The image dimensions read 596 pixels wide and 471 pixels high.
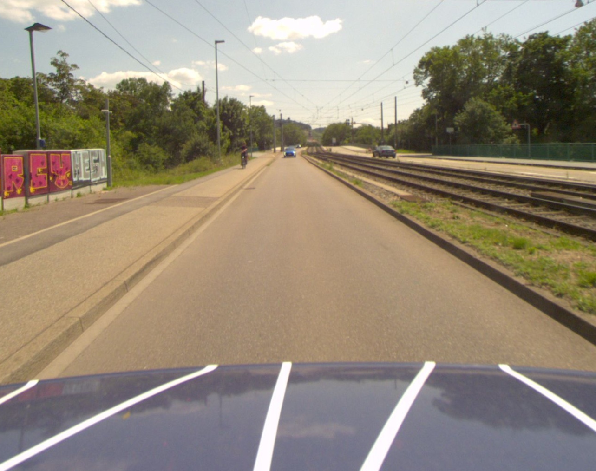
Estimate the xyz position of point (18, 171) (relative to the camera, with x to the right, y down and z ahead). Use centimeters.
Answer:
(-654, -151, 960)

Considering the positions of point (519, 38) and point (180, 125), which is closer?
point (180, 125)

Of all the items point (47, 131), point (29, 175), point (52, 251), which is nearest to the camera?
point (52, 251)

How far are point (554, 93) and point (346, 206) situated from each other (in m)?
56.1

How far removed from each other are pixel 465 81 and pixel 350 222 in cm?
5367

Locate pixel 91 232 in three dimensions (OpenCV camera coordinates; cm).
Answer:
(-376, -9, 773)

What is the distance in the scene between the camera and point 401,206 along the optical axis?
388 inches

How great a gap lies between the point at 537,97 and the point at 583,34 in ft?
33.8

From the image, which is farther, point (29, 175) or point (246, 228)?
point (29, 175)

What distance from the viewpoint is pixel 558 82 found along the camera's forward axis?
2129 inches

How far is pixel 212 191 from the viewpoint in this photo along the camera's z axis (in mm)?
14644

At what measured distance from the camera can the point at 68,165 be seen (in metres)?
11.6

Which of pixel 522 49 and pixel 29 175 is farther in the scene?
pixel 522 49

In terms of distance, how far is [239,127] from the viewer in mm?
38166

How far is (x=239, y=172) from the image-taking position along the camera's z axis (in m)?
24.7

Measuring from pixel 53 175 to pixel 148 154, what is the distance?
30161 millimetres

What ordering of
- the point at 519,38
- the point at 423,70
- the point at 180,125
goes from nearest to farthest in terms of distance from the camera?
the point at 180,125 → the point at 519,38 → the point at 423,70

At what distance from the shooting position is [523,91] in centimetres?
5175

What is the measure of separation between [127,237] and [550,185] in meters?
14.3

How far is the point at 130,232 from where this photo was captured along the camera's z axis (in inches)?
311

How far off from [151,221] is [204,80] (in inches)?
2098

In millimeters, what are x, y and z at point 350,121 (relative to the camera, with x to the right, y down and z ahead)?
(9289, -20104, 72081)

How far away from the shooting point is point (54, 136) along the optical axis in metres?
14.4
